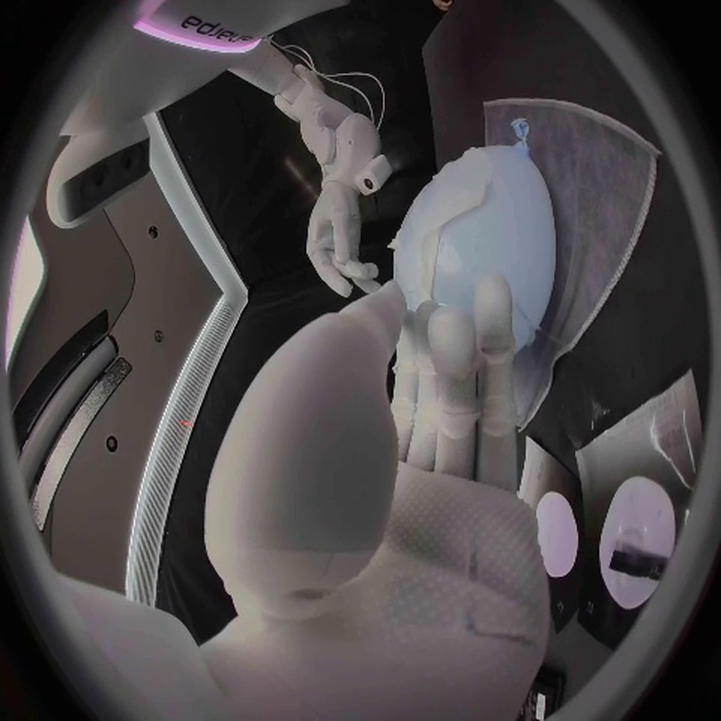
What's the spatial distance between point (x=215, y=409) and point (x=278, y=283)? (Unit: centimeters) 92.2 cm
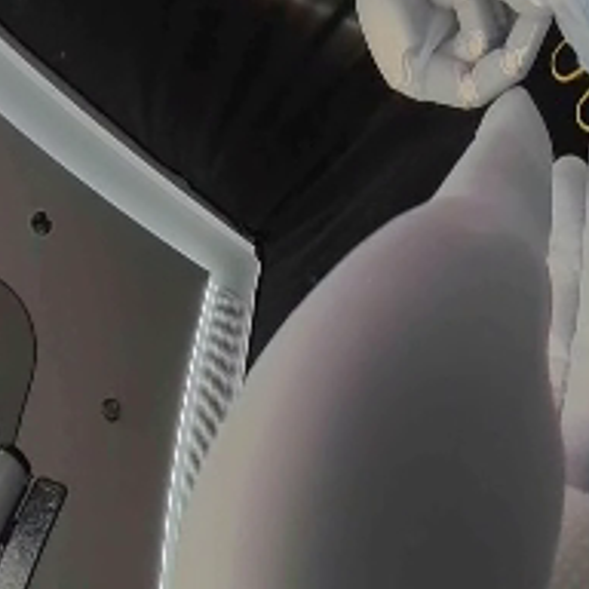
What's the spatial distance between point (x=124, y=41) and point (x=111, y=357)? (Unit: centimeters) 84.3 cm
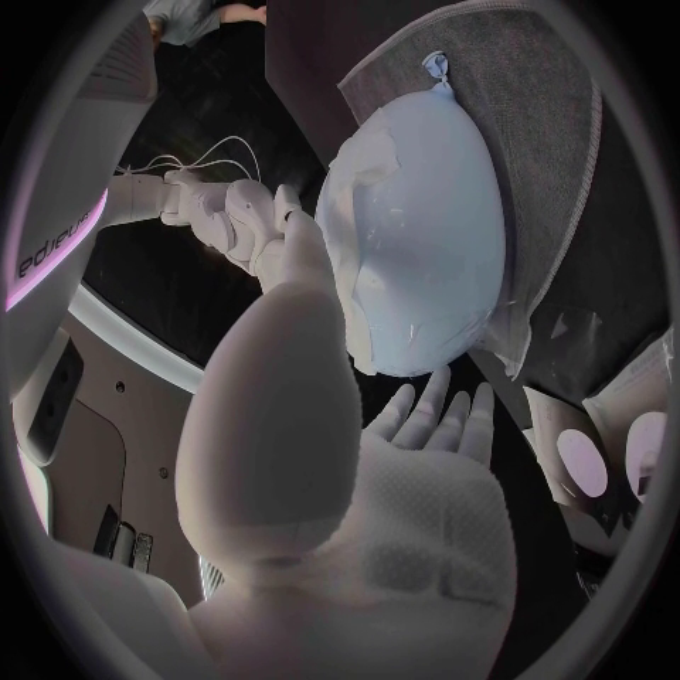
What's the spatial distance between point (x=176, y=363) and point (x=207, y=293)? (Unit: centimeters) 65.4 cm
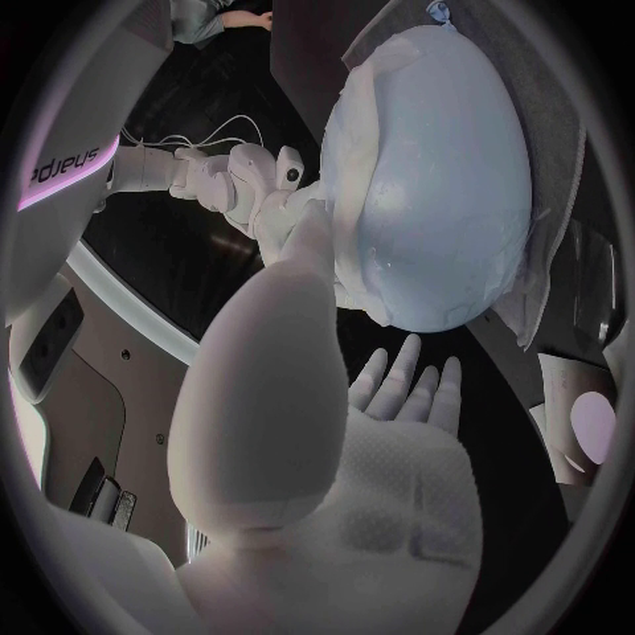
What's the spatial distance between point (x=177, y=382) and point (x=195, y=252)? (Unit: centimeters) 85.3 cm
